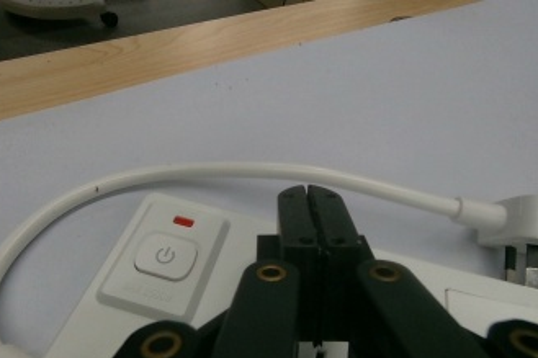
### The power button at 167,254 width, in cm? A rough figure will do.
2 cm.

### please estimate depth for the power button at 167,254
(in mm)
109 mm.

